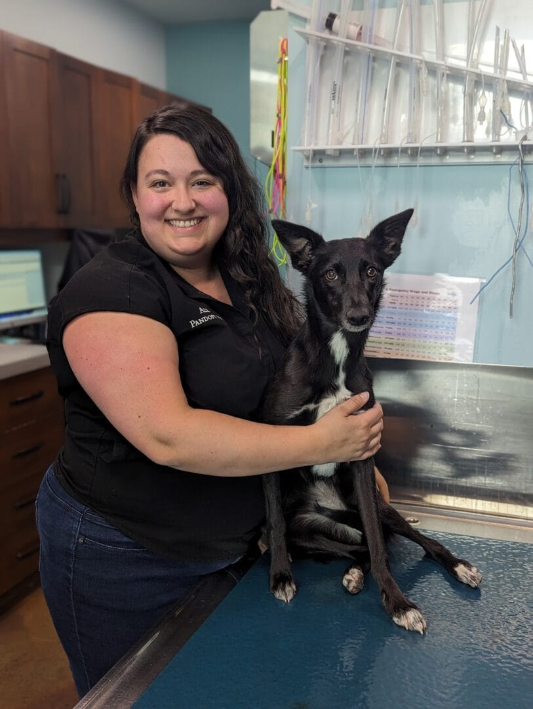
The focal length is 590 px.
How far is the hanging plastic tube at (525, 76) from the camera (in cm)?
136.5
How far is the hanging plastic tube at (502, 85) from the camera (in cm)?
137.8
